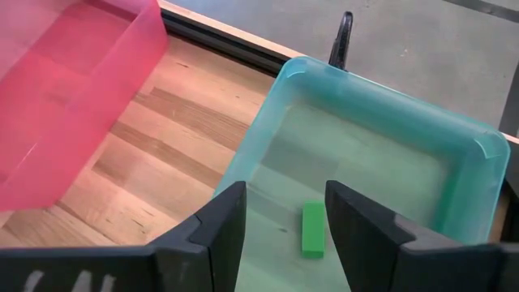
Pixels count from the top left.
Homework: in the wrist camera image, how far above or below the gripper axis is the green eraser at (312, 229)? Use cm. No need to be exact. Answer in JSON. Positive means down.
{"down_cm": 10}

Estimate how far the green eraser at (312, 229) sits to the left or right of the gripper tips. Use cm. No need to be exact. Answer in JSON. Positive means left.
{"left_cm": -3}

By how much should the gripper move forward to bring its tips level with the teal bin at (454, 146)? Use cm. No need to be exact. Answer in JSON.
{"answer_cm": 13}

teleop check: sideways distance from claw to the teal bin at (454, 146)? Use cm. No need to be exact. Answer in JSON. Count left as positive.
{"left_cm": -17}

